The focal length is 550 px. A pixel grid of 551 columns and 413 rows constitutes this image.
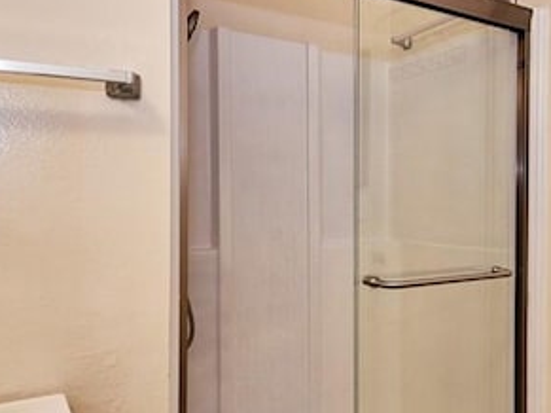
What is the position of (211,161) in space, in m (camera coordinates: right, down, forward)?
(-0.21, -0.15, 2.07)

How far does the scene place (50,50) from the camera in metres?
1.07

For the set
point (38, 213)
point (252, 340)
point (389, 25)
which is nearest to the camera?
point (38, 213)

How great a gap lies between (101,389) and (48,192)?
364 millimetres

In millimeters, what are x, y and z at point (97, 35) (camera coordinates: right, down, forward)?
(-299, -296, 1092)

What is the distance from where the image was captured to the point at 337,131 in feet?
7.27

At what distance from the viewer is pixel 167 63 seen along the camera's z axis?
113 cm

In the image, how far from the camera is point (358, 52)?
1.72 m

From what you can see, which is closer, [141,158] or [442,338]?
[141,158]

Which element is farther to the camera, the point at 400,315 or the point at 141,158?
the point at 400,315

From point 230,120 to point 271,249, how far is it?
49cm

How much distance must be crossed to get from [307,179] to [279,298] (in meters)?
0.48

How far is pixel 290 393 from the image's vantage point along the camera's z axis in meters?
2.14

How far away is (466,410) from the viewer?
1755 mm

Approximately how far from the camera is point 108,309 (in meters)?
1.08

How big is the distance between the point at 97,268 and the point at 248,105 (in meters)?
1.16

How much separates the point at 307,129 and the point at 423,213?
63 centimetres

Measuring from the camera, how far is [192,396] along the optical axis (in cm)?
200

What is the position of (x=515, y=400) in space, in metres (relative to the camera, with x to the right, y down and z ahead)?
(0.81, 0.65, 1.70)

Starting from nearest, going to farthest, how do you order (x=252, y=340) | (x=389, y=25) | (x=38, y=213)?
(x=38, y=213) < (x=389, y=25) < (x=252, y=340)

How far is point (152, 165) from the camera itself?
3.67 feet

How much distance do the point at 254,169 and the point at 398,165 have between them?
0.58 m

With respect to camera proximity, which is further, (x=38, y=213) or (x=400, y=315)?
(x=400, y=315)
